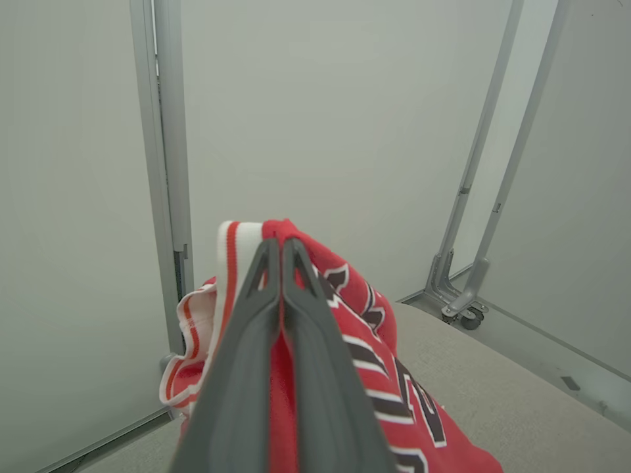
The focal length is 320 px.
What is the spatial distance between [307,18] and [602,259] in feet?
2.888

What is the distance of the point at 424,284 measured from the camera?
3.976 ft

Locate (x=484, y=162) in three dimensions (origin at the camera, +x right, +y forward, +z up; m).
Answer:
(0.532, 1.058, 0.234)

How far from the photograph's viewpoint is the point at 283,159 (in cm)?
66.5

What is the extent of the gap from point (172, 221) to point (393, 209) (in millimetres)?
635

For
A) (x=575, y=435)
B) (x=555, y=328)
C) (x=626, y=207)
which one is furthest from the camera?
(x=555, y=328)

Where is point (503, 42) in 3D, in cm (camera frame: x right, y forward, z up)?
(51.5, 89.9, 53.4)

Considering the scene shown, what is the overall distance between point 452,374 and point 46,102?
0.739m

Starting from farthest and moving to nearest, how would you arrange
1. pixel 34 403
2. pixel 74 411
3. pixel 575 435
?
1. pixel 74 411
2. pixel 34 403
3. pixel 575 435

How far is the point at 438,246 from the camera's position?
117.0 cm

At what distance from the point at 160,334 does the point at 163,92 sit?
473 mm

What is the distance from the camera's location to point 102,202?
484 millimetres

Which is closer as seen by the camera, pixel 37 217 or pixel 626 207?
pixel 37 217

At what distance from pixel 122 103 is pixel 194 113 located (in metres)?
0.109

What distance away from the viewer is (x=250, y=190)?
647 millimetres

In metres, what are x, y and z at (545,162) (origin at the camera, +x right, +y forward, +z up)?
(0.596, 0.874, 0.193)

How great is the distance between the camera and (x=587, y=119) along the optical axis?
2.587 ft

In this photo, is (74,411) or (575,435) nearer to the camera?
(575,435)

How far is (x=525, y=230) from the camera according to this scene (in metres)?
0.945

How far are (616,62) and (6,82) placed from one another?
1126 mm

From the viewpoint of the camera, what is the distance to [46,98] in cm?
39.1

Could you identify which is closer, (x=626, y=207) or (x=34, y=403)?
(x=34, y=403)

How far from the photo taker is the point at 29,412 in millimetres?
535
